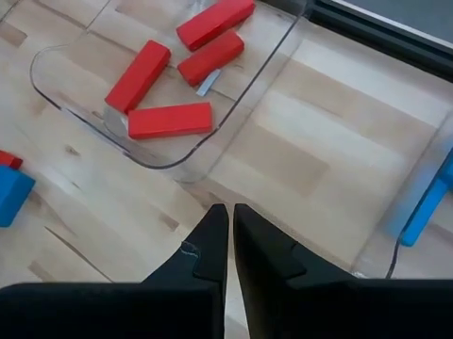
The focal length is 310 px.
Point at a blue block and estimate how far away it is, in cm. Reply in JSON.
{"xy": [3, 197], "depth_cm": 31.9}
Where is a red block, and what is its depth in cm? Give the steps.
Pixel: (145, 69)
Edge pixels: (116, 108), (163, 45)
Span in the image = √((163 - 116)² + (108 - 45)²) = 79 px
Actual span ≈ 9.1 cm
Distance from the camera = focal length × actual span / span in the image = 310 × 9.1 / 79 = 35.7 cm
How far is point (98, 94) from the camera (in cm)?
36.8
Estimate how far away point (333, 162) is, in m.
0.307
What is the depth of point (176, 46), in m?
0.369
